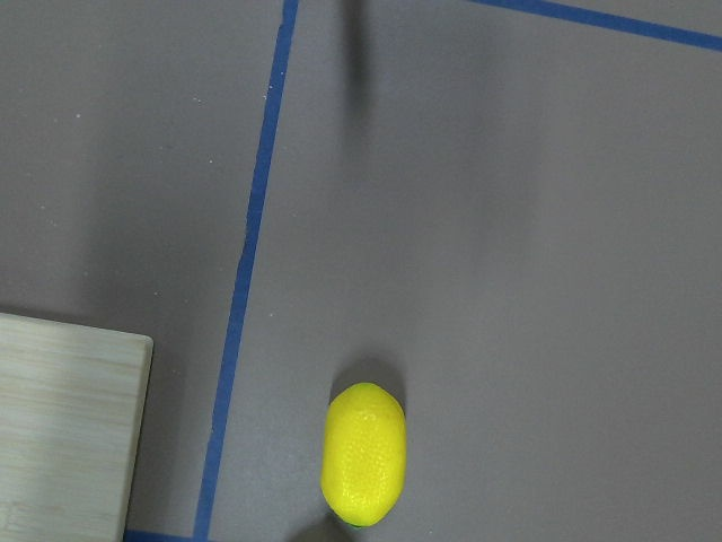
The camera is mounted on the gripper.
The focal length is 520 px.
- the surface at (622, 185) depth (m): 0.359
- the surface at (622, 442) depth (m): 0.357
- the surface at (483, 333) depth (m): 0.354
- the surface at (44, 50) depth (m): 0.342
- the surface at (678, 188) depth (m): 0.361
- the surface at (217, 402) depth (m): 0.346
